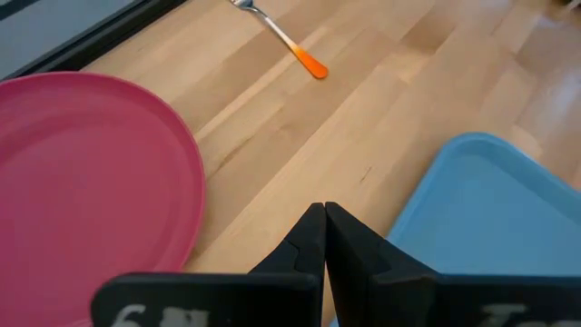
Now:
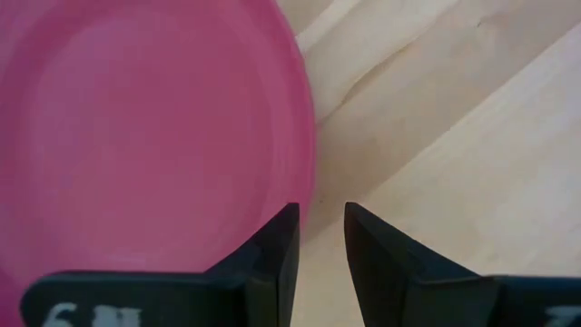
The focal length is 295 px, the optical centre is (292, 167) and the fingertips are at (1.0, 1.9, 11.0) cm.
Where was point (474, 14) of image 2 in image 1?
[277, 125]
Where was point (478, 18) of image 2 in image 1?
[279, 127]
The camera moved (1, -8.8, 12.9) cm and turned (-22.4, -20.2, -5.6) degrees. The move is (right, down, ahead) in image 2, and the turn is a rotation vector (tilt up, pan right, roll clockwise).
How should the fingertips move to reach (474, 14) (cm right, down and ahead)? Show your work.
In image 1: (277, 125)
Lens distortion: small
Corrected for the turn = (277, 125) rotated by (22.4, 20.2, 5.6) degrees = (403, -10)
Shift in x = 403 − 474 = -71 px
Pixels from centre = 403 − 292 = 111 px
Depth = (focal length × move right − pixels from centre × move ahead) ÷ shift = (295 × 1 − 111 × 12.9) ÷ (-71) = (295 − 1431.9) ÷ (-71) = -1136.9 ÷ (-71) = 16.0 cm
Right of the camera ≈ 10.0 cm
Down from the camera ≈ -8.4 cm
Offset = (right, down, depth) − fingertips = (10.0, -8.4, 16.0) − (1.0, 1.9, 11.0) = (9.0, -10.3, 5.0) cm
If I closed now, would that point be between the fingertips? no
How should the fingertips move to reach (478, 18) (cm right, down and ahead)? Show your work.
In image 1: (279, 127)
Lens distortion: small
Corrected for the turn = (279, 127) rotated by (22.4, 20.2, 5.6) degrees = (405, -7)
Shift in x = 405 − 478 = -73 px
Pixels from centre = 405 − 292 = 113 px
Depth = (focal length × move right − pixels from centre × move ahead) ÷ shift = (295 × 1 − 113 × 12.9) ÷ (-73) = (295 − 1457.7) ÷ (-73) = -1162.7 ÷ (-73) = 15.9 cm
Right of the camera ≈ 10.2 cm
Down from the camera ≈ -8.1 cm
Offset = (right, down, depth) − fingertips = (10.2, -8.1, 15.9) − (1.0, 1.9, 11.0) = (9.2, -10.0, 4.9) cm
If I closed now, would that point be between the fingertips? no
